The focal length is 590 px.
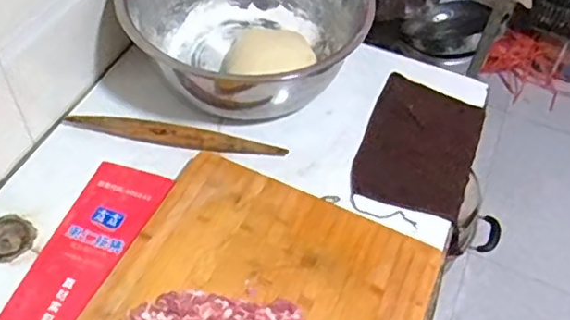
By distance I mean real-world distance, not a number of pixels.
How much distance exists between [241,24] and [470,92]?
42.7cm

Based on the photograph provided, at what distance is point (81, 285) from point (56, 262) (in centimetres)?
4.8

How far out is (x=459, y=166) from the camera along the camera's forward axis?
3.039 ft

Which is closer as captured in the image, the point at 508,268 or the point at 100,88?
the point at 100,88

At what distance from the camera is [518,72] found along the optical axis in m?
2.05

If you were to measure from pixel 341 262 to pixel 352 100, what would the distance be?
0.30 metres

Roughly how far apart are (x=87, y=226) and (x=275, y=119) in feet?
1.04

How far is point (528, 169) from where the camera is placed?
5.792ft

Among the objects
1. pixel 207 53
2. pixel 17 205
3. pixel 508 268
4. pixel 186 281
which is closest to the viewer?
pixel 186 281

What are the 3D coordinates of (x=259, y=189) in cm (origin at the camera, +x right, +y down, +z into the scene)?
(-3.6, 4.1, 82.8)

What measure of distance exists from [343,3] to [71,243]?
0.60 metres

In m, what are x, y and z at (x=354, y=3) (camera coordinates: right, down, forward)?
(0.122, -0.274, 1.023)

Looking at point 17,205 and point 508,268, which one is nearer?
point 17,205

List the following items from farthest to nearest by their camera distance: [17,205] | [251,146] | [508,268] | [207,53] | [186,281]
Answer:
[508,268]
[207,53]
[251,146]
[17,205]
[186,281]

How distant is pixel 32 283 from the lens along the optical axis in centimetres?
74.0

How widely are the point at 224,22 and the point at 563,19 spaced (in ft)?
4.37

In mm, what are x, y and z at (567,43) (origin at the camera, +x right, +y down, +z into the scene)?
(943, -391, 1956)

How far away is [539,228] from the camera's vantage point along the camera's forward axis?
1703mm

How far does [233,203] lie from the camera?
0.81 m

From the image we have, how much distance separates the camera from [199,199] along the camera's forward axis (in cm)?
82.1

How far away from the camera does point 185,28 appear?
107.1 centimetres

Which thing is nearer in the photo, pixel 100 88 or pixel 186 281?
pixel 186 281

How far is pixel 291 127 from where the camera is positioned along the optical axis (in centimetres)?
93.1
